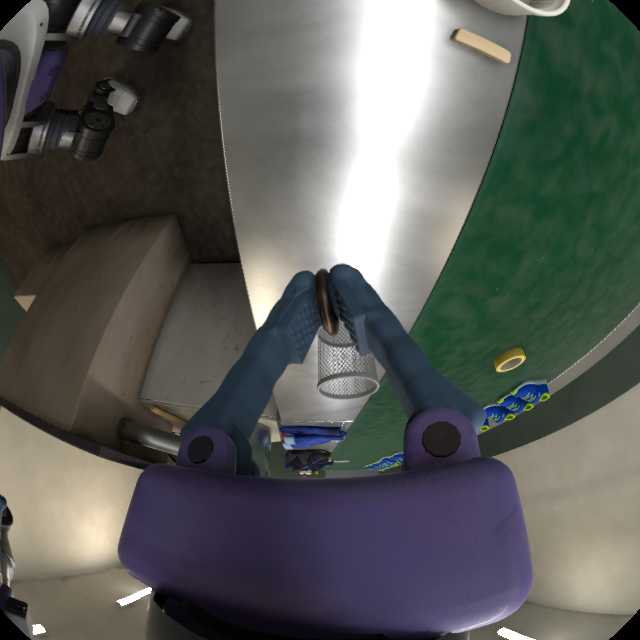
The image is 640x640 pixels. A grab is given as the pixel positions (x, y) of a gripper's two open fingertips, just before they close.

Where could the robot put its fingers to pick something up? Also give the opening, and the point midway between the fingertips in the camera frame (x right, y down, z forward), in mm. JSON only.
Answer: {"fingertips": [[475, 63], [481, 29]], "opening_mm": 35, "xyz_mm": [122, -211, 90]}

